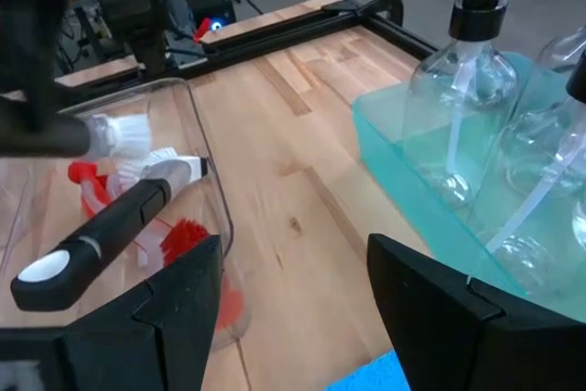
gripper advance to level with the red-bristled brush at 188,234: 12.7cm
lateral correction for the blue sponge: right
L/R offset to the red-bristled brush at 188,234: 6.8cm left
end effector to the blue sponge axial: 7.4cm
